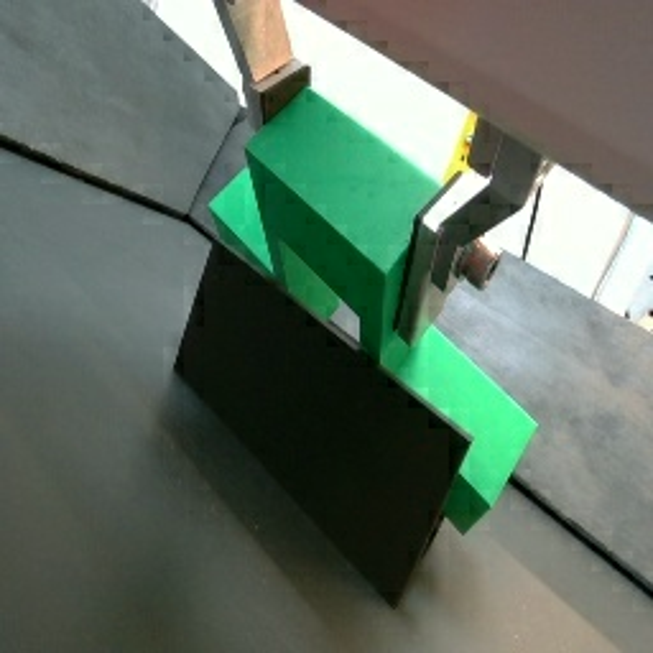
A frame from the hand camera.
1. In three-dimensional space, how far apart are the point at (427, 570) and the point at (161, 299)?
Close to 18.3 cm.
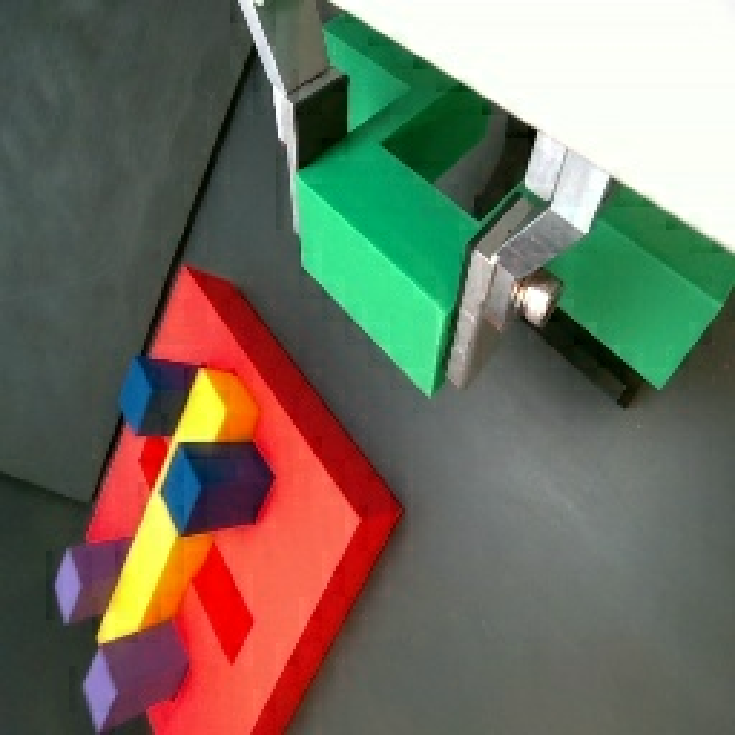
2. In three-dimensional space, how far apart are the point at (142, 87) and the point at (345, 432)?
Close to 31.7 cm.
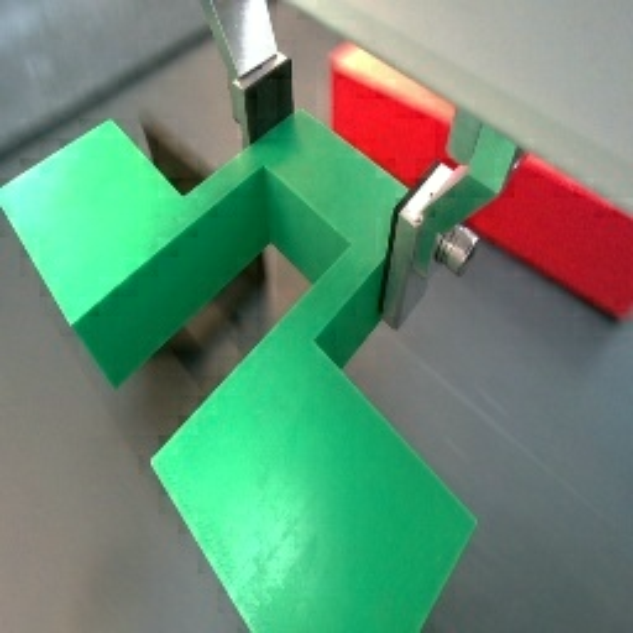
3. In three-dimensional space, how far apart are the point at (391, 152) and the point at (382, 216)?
Close to 17.3 cm.
